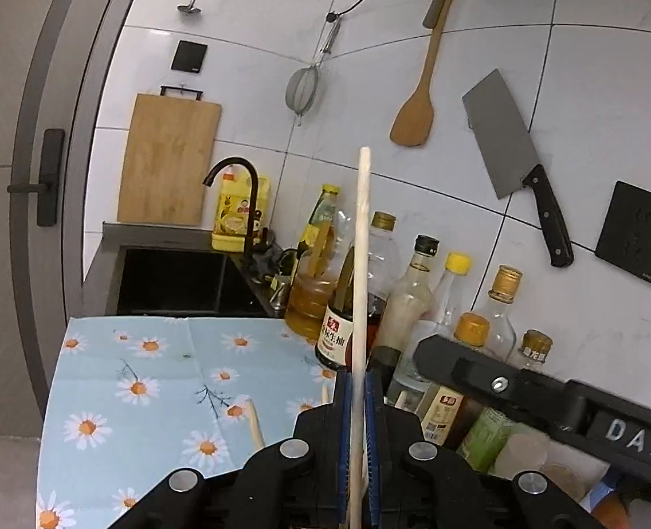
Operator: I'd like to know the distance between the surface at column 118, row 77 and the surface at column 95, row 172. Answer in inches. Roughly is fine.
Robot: Somewhere around 11 in.
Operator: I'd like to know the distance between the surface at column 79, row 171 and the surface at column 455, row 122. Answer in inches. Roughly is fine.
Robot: Somewhere around 38 in.
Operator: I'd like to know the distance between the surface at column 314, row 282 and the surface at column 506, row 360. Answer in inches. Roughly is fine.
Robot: Somewhere around 14 in.
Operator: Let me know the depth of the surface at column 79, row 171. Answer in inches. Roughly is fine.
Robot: The surface at column 79, row 171 sits about 32 in away.
